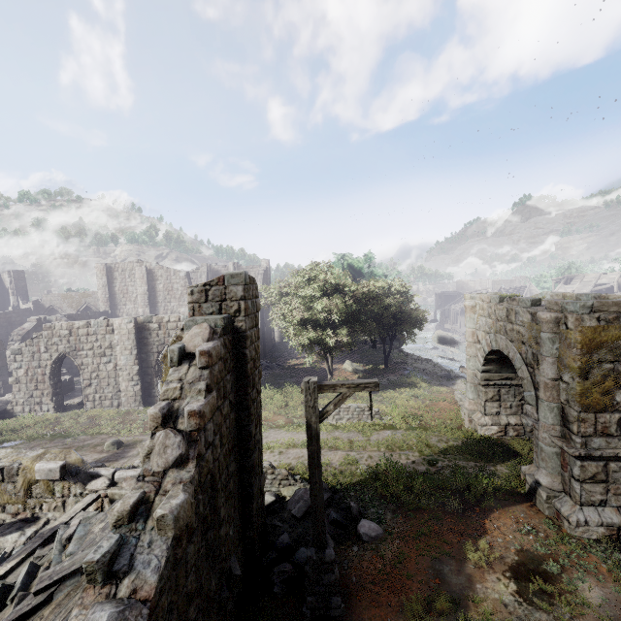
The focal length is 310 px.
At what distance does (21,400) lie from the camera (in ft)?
65.8

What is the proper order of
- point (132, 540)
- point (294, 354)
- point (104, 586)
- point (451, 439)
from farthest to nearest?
point (294, 354) > point (451, 439) > point (132, 540) > point (104, 586)

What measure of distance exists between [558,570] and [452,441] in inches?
247

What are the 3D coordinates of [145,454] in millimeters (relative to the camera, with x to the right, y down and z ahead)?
(-2418, 2106, 4539)

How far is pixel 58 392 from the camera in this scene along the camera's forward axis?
2030 cm

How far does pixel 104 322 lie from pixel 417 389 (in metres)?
20.8

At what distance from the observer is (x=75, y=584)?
5.06m

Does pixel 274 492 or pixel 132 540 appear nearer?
pixel 132 540

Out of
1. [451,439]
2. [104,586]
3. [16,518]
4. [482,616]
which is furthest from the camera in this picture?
[451,439]

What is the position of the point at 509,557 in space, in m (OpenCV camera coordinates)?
(4.67, 5.79, 7.28)

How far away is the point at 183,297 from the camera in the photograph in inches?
1560

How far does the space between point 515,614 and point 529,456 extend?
7047 millimetres

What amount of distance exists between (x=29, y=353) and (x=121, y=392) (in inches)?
254

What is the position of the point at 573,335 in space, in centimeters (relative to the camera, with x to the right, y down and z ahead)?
(663, 62, 782)

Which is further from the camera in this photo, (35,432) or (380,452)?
(35,432)

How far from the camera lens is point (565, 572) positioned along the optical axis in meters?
6.81

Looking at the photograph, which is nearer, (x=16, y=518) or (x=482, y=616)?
(x=482, y=616)

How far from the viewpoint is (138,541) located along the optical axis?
145 inches

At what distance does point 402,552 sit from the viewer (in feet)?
24.9

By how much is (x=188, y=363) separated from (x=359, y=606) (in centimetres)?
615

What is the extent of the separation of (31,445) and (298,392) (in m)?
13.9

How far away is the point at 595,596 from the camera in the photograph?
628cm

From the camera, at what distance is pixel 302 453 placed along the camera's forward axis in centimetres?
1273
